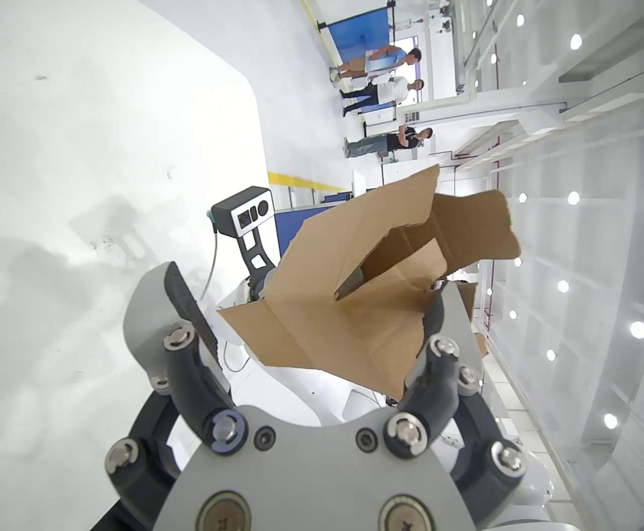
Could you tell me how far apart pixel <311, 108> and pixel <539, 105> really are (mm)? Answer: About 4544 millimetres.
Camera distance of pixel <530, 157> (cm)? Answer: About 502.9 centimetres.
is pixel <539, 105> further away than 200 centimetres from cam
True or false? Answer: True.
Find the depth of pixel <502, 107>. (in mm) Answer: About 4354 millimetres.
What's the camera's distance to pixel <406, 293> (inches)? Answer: About 4.7 inches.
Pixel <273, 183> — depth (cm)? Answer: About 204.9 centimetres.
